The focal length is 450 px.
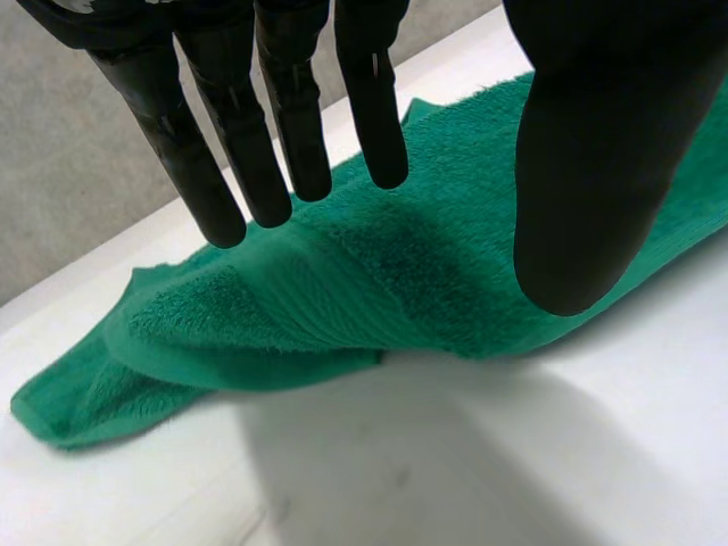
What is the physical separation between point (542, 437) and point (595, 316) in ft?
0.166

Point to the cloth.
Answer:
[377, 274]

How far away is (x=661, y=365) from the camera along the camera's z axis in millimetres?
132

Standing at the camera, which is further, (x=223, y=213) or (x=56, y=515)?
(x=56, y=515)

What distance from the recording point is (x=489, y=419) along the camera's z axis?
139 mm

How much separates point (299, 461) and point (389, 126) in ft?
0.391

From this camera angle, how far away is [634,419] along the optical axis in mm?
123

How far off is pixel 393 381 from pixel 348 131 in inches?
14.91

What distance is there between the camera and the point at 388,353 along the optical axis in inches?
7.00

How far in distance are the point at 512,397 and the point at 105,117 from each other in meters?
0.620

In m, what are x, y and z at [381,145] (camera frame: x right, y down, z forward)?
(0.006, -0.045, 0.151)

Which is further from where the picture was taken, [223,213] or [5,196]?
[5,196]

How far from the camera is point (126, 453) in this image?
19.9 centimetres

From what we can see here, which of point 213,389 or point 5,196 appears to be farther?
point 5,196

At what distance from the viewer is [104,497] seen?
0.182 m

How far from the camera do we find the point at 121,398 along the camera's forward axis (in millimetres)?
211

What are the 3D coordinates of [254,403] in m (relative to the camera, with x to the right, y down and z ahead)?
(-0.047, 0.054, 0.189)

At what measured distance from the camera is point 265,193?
135 mm
